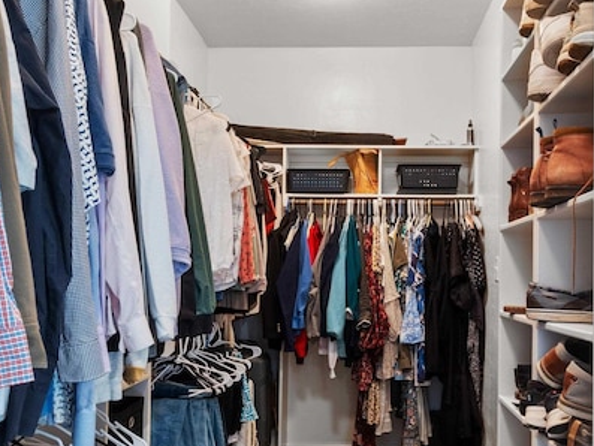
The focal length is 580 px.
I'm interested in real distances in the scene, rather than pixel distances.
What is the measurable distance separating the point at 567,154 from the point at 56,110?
1.10 m

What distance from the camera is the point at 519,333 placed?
1.95 metres

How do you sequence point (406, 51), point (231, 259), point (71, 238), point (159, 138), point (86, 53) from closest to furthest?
1. point (71, 238)
2. point (86, 53)
3. point (159, 138)
4. point (231, 259)
5. point (406, 51)

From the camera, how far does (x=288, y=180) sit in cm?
358

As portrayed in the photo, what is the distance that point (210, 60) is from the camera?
4.05m

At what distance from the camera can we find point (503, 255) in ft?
6.58

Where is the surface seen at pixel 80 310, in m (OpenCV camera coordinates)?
(-0.35, 0.14, 0.98)

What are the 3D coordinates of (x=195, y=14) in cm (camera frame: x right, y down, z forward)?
(-59, -122, 359)

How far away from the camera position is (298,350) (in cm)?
326

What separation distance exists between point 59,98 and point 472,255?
2.56 metres

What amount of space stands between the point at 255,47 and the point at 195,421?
2632 mm

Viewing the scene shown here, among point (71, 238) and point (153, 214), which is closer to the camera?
point (71, 238)

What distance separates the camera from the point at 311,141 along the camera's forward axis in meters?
3.66

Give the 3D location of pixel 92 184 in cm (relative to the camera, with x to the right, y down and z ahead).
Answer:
(-35, -6, 106)

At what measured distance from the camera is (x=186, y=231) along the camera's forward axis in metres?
1.37

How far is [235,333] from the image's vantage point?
12.0 ft

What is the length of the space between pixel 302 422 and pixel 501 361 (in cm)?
204

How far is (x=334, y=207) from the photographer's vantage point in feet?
11.7

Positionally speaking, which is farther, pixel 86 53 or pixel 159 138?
pixel 159 138

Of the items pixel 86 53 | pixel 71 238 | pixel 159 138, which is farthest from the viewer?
pixel 159 138

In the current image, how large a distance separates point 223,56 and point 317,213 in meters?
1.28

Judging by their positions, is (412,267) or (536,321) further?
(412,267)

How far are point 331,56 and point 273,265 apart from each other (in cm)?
152
